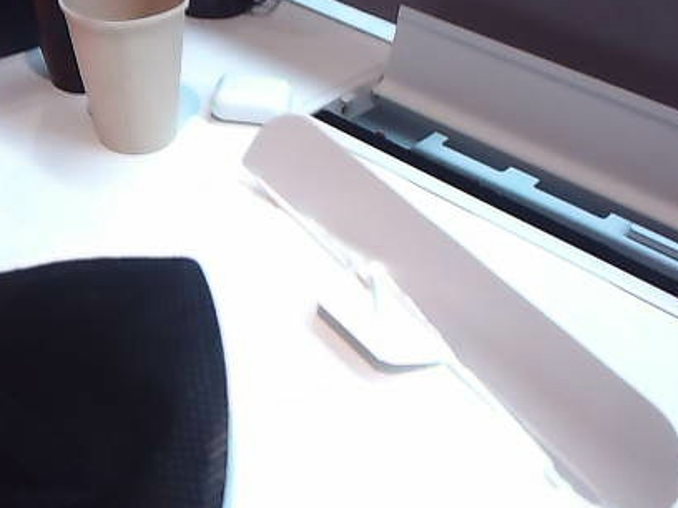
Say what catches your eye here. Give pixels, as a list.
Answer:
- mask (27,449)

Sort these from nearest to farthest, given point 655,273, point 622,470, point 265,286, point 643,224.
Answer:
point 622,470, point 265,286, point 655,273, point 643,224

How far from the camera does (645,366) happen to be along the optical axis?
1.265 feet

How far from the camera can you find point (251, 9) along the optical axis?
0.67 m

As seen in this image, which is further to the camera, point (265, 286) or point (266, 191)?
point (266, 191)

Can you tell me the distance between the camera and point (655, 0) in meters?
0.49

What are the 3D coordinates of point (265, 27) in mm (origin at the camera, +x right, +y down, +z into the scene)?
(-63, -191, 649)

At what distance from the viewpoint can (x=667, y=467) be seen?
33.9cm

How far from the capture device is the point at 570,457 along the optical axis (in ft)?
1.11

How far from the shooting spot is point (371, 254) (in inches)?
17.05

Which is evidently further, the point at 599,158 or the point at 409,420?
the point at 599,158

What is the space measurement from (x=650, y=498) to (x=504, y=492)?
0.203 feet

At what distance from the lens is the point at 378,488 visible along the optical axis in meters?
0.31

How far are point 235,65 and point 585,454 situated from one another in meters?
0.39

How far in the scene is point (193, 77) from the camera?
572 millimetres

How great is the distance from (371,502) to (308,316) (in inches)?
4.37

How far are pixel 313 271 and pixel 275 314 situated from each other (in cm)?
4.1

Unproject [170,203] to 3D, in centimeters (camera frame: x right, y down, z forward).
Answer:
(-10.2, -3.1, 45.2)
